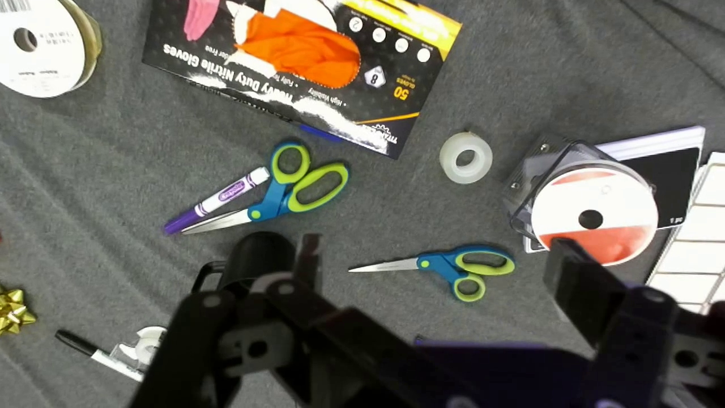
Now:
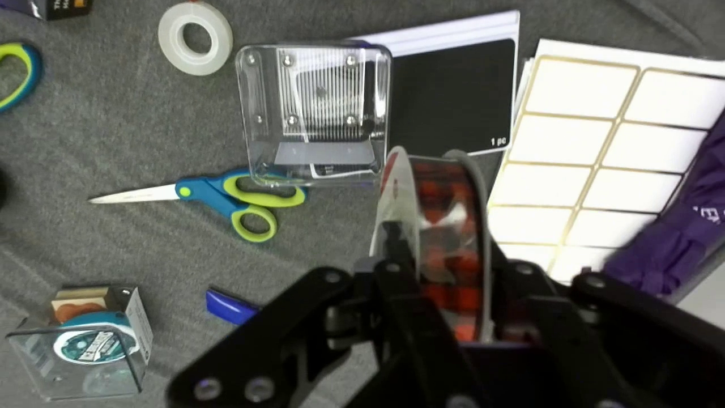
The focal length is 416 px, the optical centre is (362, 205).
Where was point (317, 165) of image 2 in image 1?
[532, 242]
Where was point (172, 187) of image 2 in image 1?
[415, 260]
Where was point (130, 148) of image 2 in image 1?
[390, 232]
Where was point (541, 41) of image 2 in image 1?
[713, 153]
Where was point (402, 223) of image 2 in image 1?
moved
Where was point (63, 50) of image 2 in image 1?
[365, 166]
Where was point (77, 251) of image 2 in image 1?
hidden
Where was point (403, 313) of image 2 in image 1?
on the gripper
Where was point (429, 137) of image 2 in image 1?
hidden
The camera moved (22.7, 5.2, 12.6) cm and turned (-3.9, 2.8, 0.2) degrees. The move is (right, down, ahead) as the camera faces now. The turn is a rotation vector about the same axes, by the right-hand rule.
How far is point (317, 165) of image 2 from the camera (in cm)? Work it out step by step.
In image 1: (532, 242)
Lens distortion: small
With the camera's turn undone = (532, 242) rotated by (3.9, -2.8, -0.2) degrees = (508, 213)
Disparity in x = 508 - 317 = 191 px
Pixels from centre = 508 - 362 = 146 px
Depth = (focal length * move right - pixels from centre * move ahead) / disparity = (416 * 22.7 - 146 * 12.6) / 191 = (9443.2 - 1839.6) / 191 = 7603.6 / 191 = 39.8 cm
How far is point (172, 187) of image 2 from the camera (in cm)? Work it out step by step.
In image 1: (415, 260)
Lens distortion: small
With the camera's turn undone = (415, 260) rotated by (3.9, -2.8, -0.2) degrees = (394, 231)
Disparity in x = 394 - 172 = 222 px
Pixels from centre = 394 - 362 = 32 px
Depth = (focal length * move right - pixels from centre * move ahead) / disparity = (416 * 22.7 - 32 * 12.6) / 222 = (9443.2 - 403.2) / 222 = 9040 / 222 = 40.7 cm
